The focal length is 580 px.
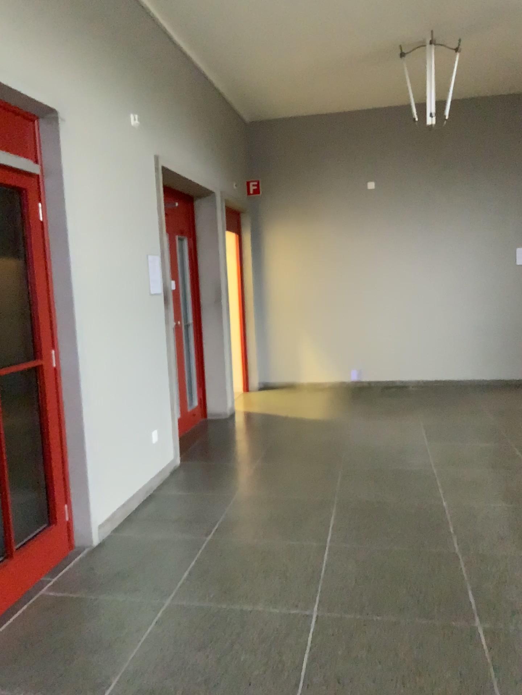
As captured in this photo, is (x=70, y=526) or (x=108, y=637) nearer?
(x=108, y=637)

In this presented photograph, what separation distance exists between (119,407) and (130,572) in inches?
46.5

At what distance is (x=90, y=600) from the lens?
273cm

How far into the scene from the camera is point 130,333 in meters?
4.07

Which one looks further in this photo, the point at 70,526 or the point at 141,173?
the point at 141,173

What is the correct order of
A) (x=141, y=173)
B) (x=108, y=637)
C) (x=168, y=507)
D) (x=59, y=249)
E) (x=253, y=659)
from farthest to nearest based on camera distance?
1. (x=141, y=173)
2. (x=168, y=507)
3. (x=59, y=249)
4. (x=108, y=637)
5. (x=253, y=659)

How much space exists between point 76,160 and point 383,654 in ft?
9.45

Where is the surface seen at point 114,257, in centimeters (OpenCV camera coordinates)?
(-94, -53, 378)

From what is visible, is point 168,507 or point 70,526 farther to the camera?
point 168,507

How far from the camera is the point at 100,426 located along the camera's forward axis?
352 centimetres

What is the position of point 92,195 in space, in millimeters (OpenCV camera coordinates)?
(-998, -862, 3469)

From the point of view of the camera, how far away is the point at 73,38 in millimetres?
3281

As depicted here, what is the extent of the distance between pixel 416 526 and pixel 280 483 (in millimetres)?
1113

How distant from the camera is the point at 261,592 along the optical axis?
8.98 ft

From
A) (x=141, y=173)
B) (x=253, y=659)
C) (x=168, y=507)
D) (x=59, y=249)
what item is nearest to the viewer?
(x=253, y=659)

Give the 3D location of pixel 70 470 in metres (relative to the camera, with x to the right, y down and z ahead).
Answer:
(-1.05, 0.72, 3.23)

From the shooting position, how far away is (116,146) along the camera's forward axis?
151 inches

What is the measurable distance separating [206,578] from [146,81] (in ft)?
11.6

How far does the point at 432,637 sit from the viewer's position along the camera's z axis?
235 cm

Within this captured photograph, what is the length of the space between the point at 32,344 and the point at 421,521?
2.44 meters

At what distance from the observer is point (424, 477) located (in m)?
4.16

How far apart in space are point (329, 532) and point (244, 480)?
1.06 meters

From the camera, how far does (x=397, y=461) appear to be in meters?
4.54
